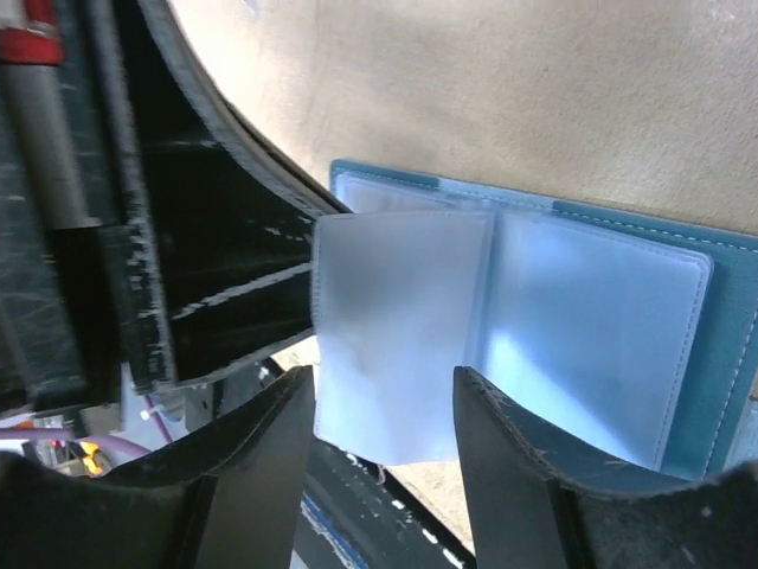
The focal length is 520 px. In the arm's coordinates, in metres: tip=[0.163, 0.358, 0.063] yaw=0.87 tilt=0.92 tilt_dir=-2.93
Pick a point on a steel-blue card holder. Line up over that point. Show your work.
Steel-blue card holder: pixel (752, 260)
Where the gripper would land: (441, 356)
Offset right in the picture ≈ 0.075 m
Offset up in the picture ≈ 0.042 m
Picture right, in the arm's axes = (cos(yaw), sin(yaw)) = (cos(0.87), sin(0.87)) = (0.645, 0.764)
Picture up, in the arm's axes = (-sin(yaw), cos(yaw)) = (-0.764, 0.645)
Move = offset right · picture right + offset up · picture up = 0.075 · (0.645, 0.764) + 0.042 · (-0.764, 0.645) = (0.016, 0.084) m
Target = tip + move = (0.163, 0.358) + (0.016, 0.084) = (0.179, 0.442) m
Distance to move = √(0.016² + 0.084²) = 0.086 m
Lined up already (within 0.02 m)? 0.086 ≥ 0.02, so no
